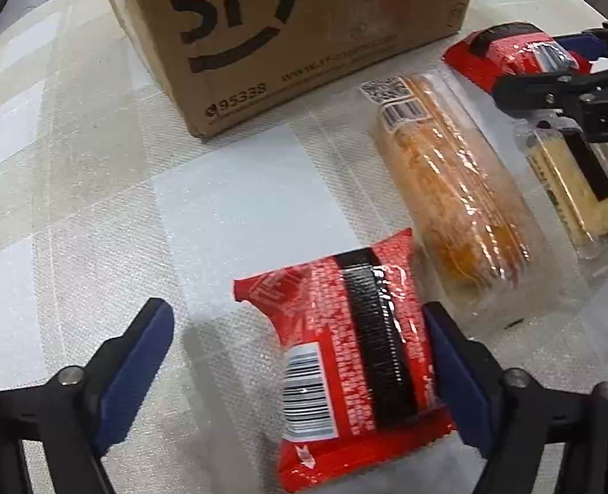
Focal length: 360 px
Identify the one closer to the camera: point (334, 207) or point (162, 319). Use a full sentence.
Depth-wise, of point (334, 207) and point (162, 319), the nearer is point (162, 319).

Need depth of point (578, 52) from the camera. Answer in cm. Use a full sentence.
Point (578, 52) appears at a camera distance of 19.1cm.

Can you measure point (334, 207) to point (413, 121) in cm? Use a full sentence.
As the crow flies, point (334, 207) to point (413, 121) is 6.4cm.

Give the depth of point (99, 325) relative to the camera. Answer in cm. Use a full sentence.
The depth at point (99, 325) is 17.1cm.

Check: point (284, 221) nearer than 10cm to camera? (Y/N)
N

